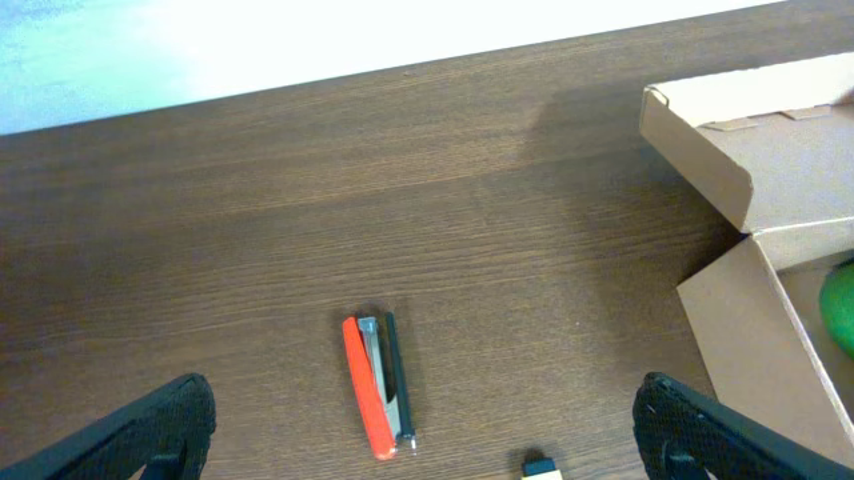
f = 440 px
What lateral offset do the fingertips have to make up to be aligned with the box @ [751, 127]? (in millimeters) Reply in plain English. With respect to the gripper tips, the lateral displacement of the box @ [751, 127] is 260 mm to the right.
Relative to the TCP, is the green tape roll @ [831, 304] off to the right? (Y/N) Y.
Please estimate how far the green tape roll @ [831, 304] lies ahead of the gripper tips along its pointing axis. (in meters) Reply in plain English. The axial distance from the jaws to the green tape roll @ [831, 304] is 0.192 m.
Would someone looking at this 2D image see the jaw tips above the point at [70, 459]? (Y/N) Y.
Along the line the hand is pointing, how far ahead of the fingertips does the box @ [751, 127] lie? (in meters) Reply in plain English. The forward offset of the box @ [751, 127] from the gripper's fingertips along the gripper's axis is 0.278 m.
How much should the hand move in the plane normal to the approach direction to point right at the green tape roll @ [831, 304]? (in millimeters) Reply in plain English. The in-plane displacement from the gripper axis to the green tape roll @ [831, 304] amounts to 297 mm to the right and 108 mm down.
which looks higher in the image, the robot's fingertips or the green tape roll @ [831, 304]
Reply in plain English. In the image, the green tape roll @ [831, 304] appears higher than the robot's fingertips.
